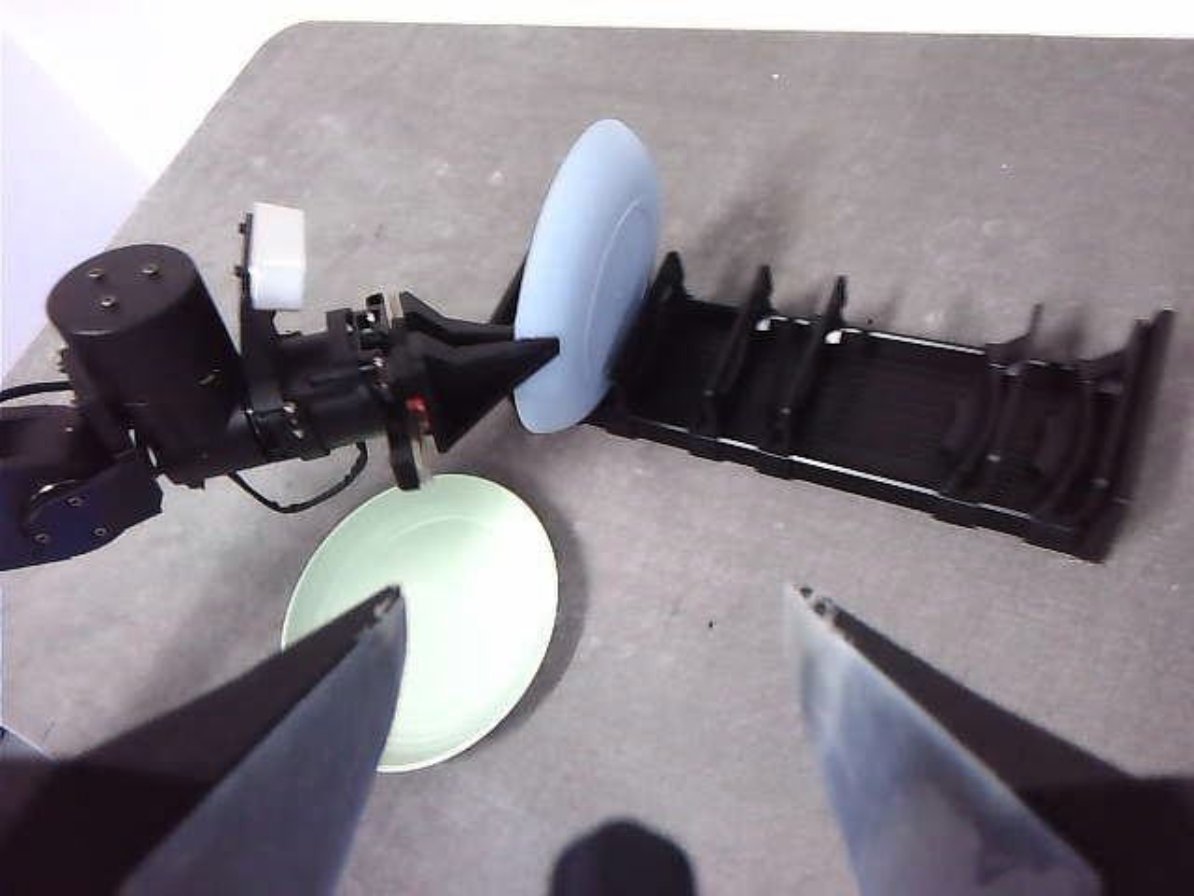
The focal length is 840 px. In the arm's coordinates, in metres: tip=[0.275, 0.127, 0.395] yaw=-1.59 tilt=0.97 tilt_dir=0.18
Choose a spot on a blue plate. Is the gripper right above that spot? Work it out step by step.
Blue plate: pixel (588, 262)
Where the gripper would land: (801, 879)
Gap right in the picture ≈ -0.072 m
Gap up in the picture ≈ 0.292 m
Picture right, in the arm's axes = (cos(yaw), sin(yaw)) = (cos(-1.59), sin(-1.59)) = (-0.019, -1.000)
Picture up, in the arm's axes = (-sin(yaw), cos(yaw)) = (1.000, -0.019)
Move = gap right × picture right + gap up × picture up = -0.072 × (-0.019, -1.000) + 0.292 × (1.000, -0.019) = (0.293, 0.066) m
Goal = tip + move = (0.275, 0.127) + (0.293, 0.066) = (0.568, 0.193) m
Length of the move = √(0.293² + 0.066²) = 0.300 m
Lined up (within 0.02 m)? 0.300 ≥ 0.02, so no
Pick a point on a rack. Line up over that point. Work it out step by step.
Rack: pixel (877, 420)
Where the gripper would land: (801, 879)
Gap right in the picture ≈ 0.079 m
Gap up in the picture ≈ 0.261 m
Picture right, in the arm's axes = (cos(yaw), sin(yaw)) = (cos(-1.59), sin(-1.59)) = (-0.019, -1.000)
Picture up, in the arm's axes = (-sin(yaw), cos(yaw)) = (1.000, -0.019)
Move = gap right × picture right + gap up × picture up = 0.079 × (-0.019, -1.000) + 0.261 × (1.000, -0.019) = (0.259, -0.084) m
Goal = tip + move = (0.275, 0.127) + (0.259, -0.084) = (0.534, 0.043) m
Length of the move = √(0.259² + (-0.084)²) = 0.272 m
Lined up already (within 0.02 m)? 0.272 ≥ 0.02, so no
